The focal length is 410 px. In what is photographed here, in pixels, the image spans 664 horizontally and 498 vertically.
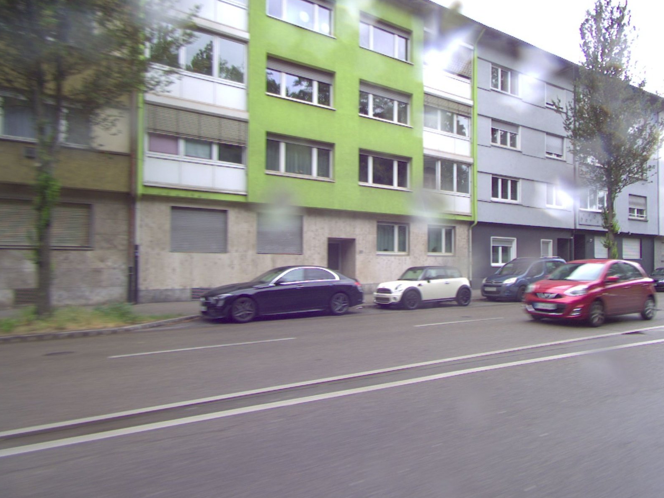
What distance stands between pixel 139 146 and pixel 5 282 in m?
5.24

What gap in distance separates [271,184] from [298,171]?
1494mm

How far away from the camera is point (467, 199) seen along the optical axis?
2090 cm

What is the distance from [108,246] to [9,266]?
2.46m

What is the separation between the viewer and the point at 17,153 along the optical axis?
40.1 ft

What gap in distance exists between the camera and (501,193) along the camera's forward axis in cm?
2227

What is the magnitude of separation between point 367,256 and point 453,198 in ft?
19.1

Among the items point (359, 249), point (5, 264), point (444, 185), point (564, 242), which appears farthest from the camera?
point (564, 242)

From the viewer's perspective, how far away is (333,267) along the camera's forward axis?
18518 millimetres

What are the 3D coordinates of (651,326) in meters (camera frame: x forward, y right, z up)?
(8.79, 7.17, -1.68)

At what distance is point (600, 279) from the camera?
9.38m

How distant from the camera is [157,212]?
14196 mm

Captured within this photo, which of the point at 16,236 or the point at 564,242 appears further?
the point at 564,242

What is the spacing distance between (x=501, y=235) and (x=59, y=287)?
20029 mm

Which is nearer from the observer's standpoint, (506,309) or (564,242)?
(506,309)

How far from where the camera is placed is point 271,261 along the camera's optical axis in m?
16.0

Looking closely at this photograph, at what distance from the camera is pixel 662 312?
1072 centimetres

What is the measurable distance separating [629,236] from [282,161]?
88.1 ft

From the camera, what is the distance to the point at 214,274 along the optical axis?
49.3ft

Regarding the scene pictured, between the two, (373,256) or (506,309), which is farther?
(373,256)

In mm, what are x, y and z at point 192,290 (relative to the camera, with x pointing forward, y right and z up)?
(14675, -4788, -1394)

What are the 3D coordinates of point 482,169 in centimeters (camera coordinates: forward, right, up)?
(2145, 804, 405)

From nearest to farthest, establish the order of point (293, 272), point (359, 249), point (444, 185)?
point (293, 272), point (359, 249), point (444, 185)
